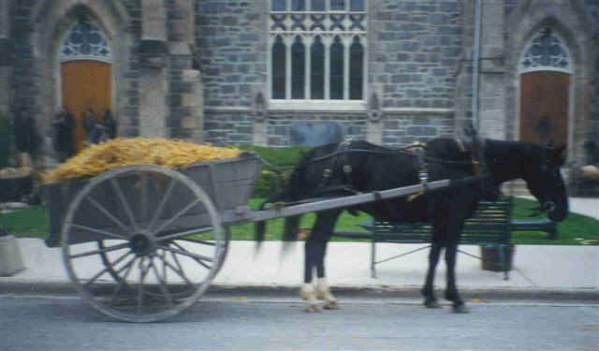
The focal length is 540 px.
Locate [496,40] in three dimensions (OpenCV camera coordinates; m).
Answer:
(5.35, -3.66, 14.69)

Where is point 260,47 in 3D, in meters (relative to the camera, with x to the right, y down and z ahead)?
(-1.16, -3.82, 16.11)

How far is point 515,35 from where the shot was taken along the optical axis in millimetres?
15609

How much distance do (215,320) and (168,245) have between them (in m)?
0.85

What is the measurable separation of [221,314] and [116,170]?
1.78 meters

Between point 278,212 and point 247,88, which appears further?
point 247,88

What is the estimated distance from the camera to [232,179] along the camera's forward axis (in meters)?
5.13

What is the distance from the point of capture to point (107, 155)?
16.6 feet

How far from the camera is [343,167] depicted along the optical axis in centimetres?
552

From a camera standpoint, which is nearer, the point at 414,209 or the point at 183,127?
the point at 414,209

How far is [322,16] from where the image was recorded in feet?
53.2

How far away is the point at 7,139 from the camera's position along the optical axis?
13.1m

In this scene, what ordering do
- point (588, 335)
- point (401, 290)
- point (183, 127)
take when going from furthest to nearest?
point (183, 127)
point (401, 290)
point (588, 335)

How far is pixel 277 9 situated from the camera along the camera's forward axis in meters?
16.3

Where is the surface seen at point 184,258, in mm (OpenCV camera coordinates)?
(-1674, 1216, 7891)

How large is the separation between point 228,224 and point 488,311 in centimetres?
284

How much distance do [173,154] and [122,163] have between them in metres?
0.49

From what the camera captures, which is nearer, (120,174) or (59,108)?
(120,174)

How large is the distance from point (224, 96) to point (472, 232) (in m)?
10.9

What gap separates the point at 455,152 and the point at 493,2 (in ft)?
35.3

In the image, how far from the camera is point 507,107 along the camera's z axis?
52.1ft

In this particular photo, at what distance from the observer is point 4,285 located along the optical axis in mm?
6305

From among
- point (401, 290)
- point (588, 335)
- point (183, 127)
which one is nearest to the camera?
point (588, 335)
